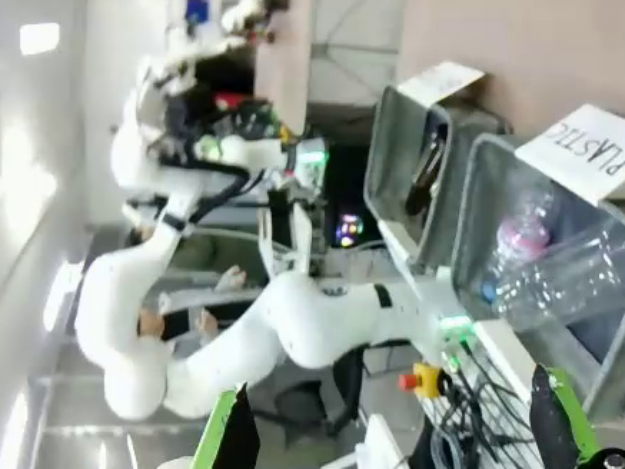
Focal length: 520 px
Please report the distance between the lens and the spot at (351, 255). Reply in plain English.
It's roughly 2.45m from the lens.
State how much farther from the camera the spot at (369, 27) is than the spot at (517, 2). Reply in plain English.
My estimate is 1.86m.
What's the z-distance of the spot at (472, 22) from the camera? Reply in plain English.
That's 0.73m.
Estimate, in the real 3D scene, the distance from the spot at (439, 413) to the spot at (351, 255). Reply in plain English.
approx 1.42m
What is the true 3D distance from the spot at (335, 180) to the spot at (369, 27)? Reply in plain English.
Somewhere around 0.94m.
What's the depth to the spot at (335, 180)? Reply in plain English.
Roughly 2.06m from the viewpoint.
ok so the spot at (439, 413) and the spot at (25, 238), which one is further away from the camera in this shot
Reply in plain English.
The spot at (25, 238) is farther.
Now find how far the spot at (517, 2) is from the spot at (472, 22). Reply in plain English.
Close to 0.12m.
